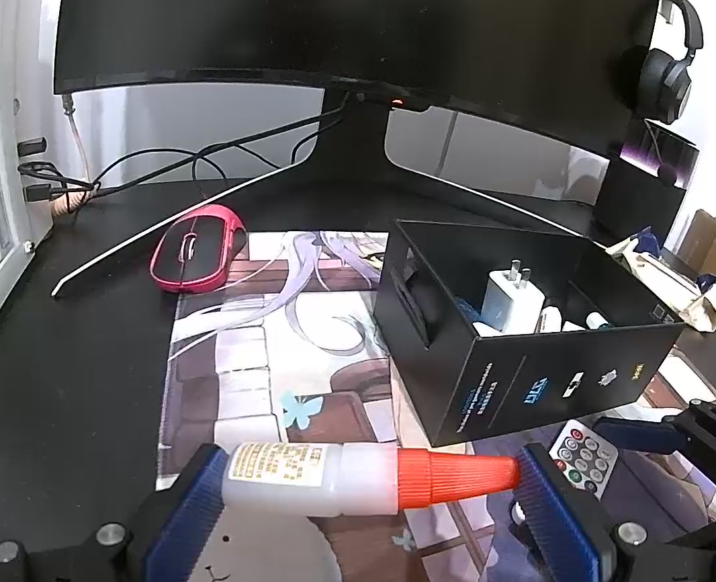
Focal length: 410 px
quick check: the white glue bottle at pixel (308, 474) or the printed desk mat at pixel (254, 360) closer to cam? The white glue bottle is closer.
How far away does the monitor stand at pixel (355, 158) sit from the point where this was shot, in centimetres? Somewhere near 50.9 centimetres.
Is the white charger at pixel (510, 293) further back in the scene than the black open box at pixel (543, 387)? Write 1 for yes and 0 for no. 1
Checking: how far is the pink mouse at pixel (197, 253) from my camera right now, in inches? Looks like 10.9 inches.
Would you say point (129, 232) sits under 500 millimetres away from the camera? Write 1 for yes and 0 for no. 1
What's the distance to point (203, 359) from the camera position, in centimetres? 23.0 centimetres from the camera.
